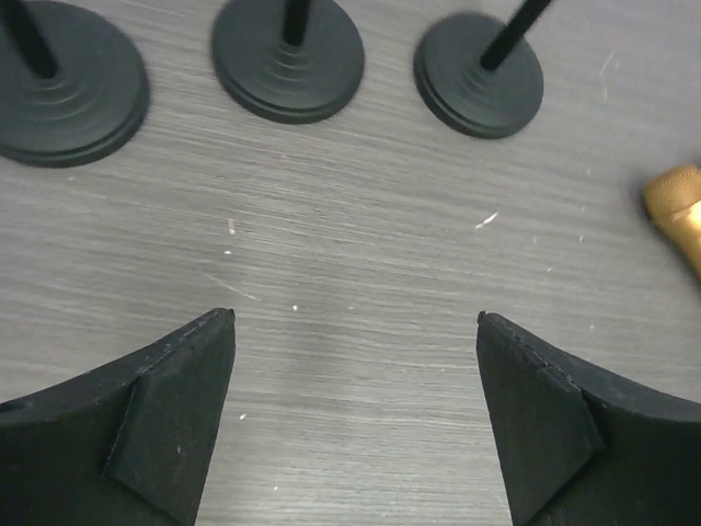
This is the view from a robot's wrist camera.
> Depth of the surface at (648,24) from the viewer? (in mm) Digits only.
455
> Depth of the surface at (1,59) from the viewer? (in mm) Digits only.
284
> Depth of the surface at (188,207) from the viewer? (in mm) Digits only.
306
> Depth of the surface at (89,61) from the viewer? (in mm) Digits only.
298
> Depth of the surface at (558,182) from the viewer? (in mm) Digits only.
379
